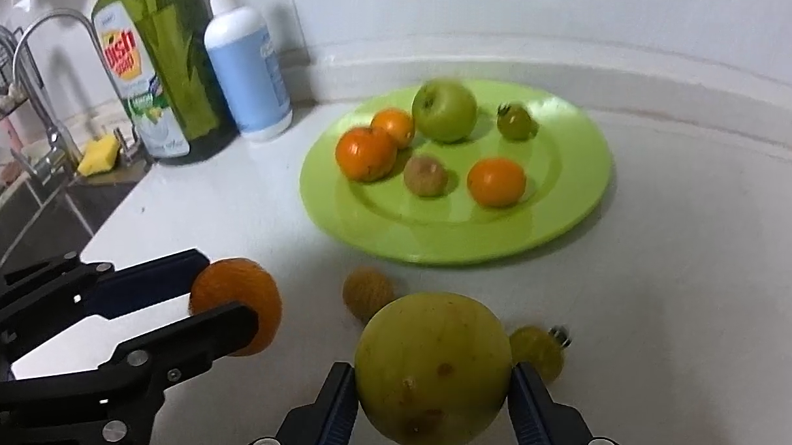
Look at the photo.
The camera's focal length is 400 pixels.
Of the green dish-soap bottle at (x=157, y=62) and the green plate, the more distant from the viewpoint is the green dish-soap bottle.
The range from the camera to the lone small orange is 23.0 centimeters.
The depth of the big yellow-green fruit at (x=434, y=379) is 9.8 centimeters.
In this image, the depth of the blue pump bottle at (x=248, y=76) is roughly 30.7 centimeters.
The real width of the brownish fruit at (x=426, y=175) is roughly 3.0 centimeters.
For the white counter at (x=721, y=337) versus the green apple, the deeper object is the green apple.
